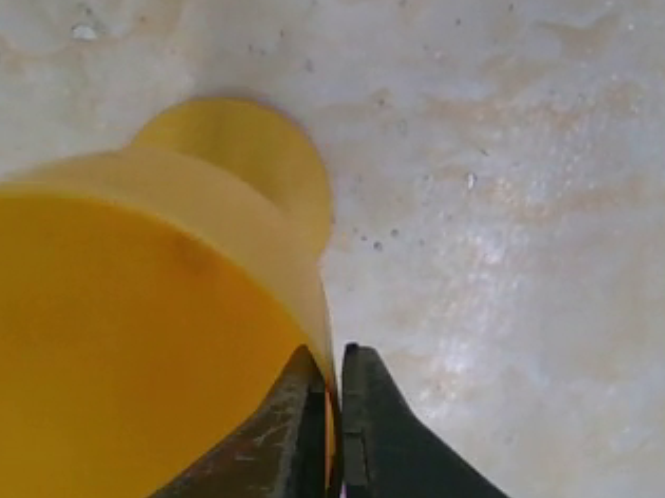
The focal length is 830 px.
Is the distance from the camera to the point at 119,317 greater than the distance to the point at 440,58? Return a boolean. False
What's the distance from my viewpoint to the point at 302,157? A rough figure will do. ~28 cm
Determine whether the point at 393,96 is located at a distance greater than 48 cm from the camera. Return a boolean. False
